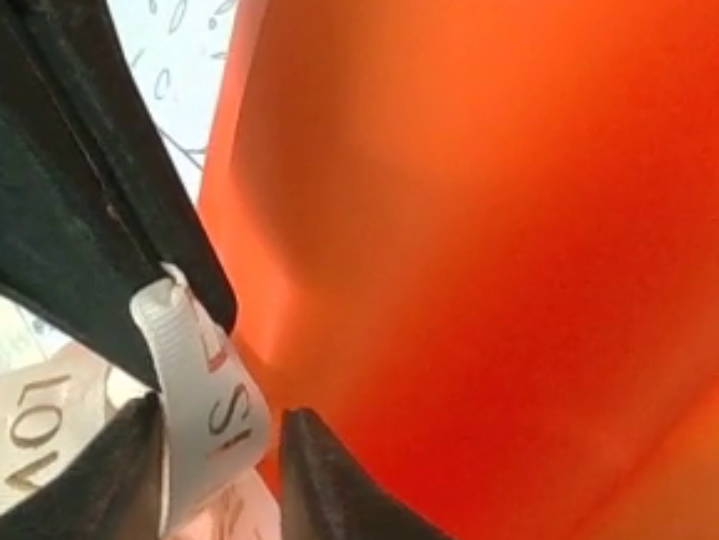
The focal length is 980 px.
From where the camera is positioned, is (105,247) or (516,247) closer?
(105,247)

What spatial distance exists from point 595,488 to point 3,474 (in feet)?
0.314

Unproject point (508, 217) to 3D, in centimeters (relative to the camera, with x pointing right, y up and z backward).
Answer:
(2.4, 0.8, -16.6)

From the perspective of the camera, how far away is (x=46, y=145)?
0.117 m

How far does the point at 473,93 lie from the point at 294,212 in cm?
4.0

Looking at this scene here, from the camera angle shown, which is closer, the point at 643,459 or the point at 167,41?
the point at 643,459

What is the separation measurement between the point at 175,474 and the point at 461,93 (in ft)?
0.254

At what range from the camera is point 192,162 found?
0.974 feet

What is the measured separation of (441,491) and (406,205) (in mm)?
50

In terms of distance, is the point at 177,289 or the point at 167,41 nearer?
the point at 177,289

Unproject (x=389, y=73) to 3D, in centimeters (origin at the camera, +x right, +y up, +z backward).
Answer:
(0.5, 3.3, -17.0)

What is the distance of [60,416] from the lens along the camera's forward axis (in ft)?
0.485

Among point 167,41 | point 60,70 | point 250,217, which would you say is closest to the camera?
point 60,70

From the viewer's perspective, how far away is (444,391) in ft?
0.565

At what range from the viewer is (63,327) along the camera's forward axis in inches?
5.57

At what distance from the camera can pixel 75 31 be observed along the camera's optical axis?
0.393 feet

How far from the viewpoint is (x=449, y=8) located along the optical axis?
0.165m

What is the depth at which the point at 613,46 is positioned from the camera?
160 mm

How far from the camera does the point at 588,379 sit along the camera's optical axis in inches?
6.59

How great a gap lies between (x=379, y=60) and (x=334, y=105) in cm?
1.2

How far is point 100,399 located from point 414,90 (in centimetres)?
7.3

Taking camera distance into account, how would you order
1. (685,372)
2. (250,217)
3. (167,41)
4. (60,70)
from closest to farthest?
(60,70) → (685,372) → (250,217) → (167,41)

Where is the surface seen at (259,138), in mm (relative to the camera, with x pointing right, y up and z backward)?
(-19, 25, -188)
